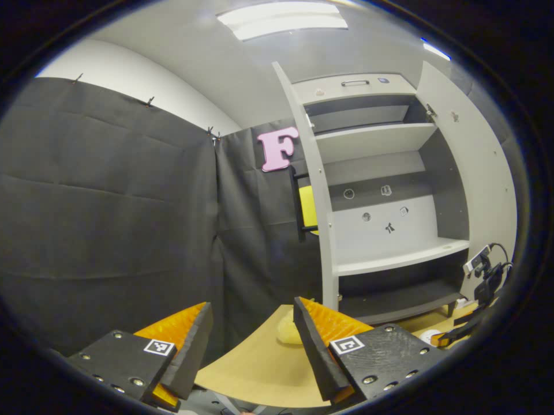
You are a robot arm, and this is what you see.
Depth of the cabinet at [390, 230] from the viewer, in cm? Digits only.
66

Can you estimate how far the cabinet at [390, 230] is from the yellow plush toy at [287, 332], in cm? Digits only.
64

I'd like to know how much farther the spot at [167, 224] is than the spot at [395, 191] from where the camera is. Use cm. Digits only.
15

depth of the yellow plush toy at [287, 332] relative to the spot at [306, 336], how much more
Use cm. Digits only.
51

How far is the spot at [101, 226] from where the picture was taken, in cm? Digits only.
49

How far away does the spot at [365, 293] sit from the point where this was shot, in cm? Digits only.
63

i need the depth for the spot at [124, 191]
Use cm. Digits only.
63

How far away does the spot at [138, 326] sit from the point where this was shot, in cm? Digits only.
48

